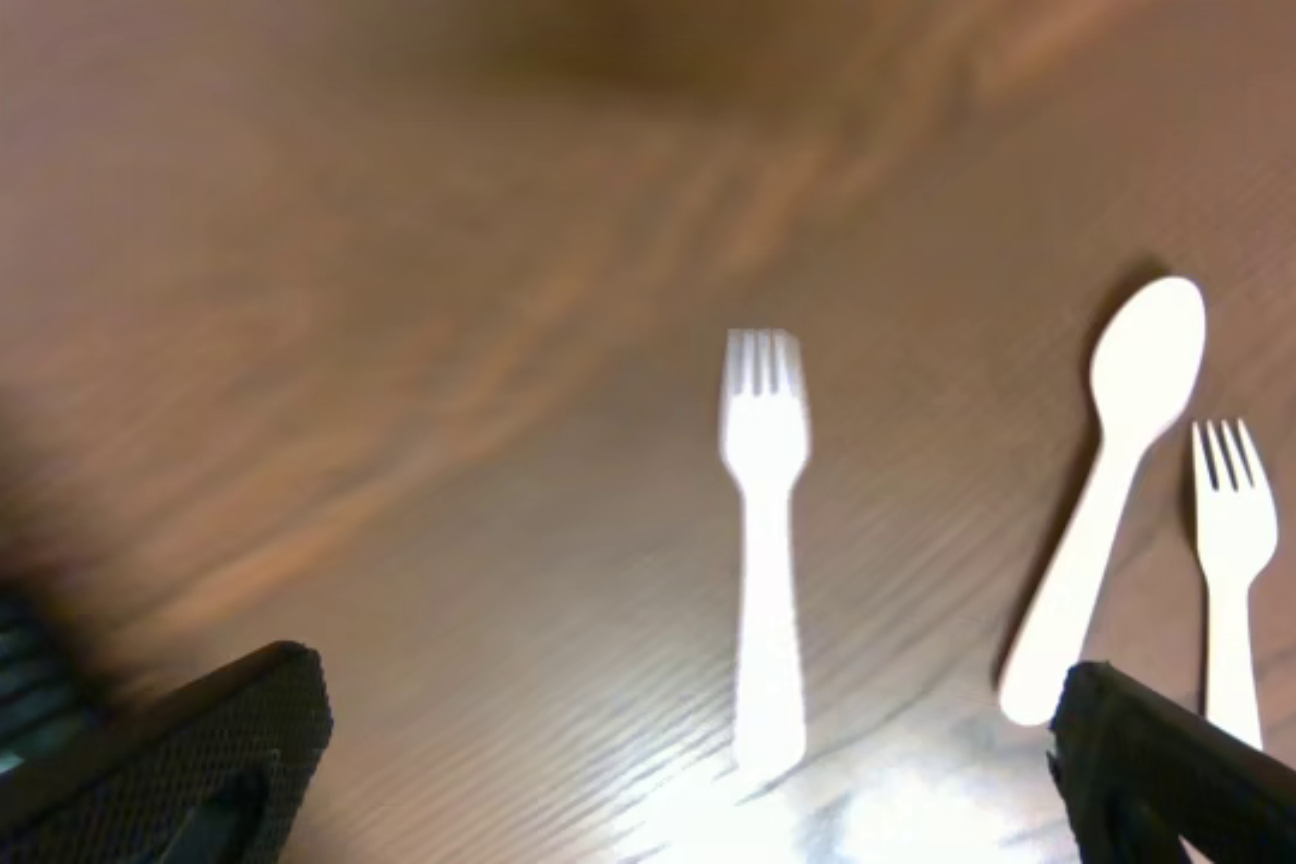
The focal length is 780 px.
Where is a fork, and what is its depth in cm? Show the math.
Pixel: (764, 399)
Endpoints: (764, 332), (764, 778)
Size in pixels = 778 - 332 = 446 px
Real size ≈ 16.1 cm
Distance from the camera = focal length × real size / size in pixels = 780 × 16.1 / 446 = 28.2 cm
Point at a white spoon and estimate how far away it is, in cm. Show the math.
Pixel: (1148, 358)
Endpoints: (1026, 723), (1174, 277)
Size in pixels = √((1174 - 1026)² + (723 - 277)²) = 470 px
Real size ≈ 16.1 cm
Distance from the camera = focal length × real size / size in pixels = 780 × 16.1 / 470 = 26.7 cm
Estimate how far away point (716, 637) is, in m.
0.280
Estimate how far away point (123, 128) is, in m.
0.276
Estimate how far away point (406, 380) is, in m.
0.278
